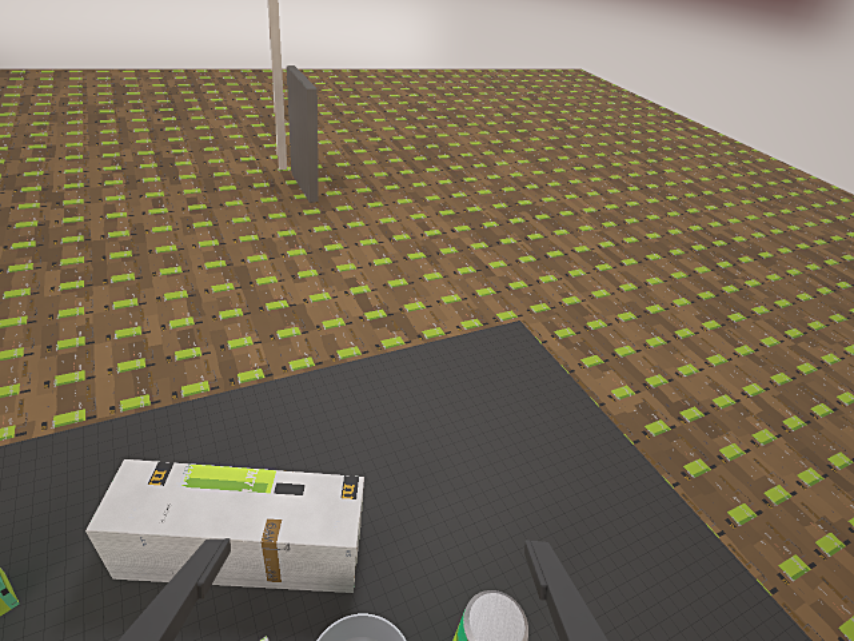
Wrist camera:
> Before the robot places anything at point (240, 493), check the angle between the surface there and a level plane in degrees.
0
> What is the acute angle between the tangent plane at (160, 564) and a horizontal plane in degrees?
90
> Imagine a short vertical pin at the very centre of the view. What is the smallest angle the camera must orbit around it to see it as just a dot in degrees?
51
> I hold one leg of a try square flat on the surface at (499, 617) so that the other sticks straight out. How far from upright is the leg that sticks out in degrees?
0
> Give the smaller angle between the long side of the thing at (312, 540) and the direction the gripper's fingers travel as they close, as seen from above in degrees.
1
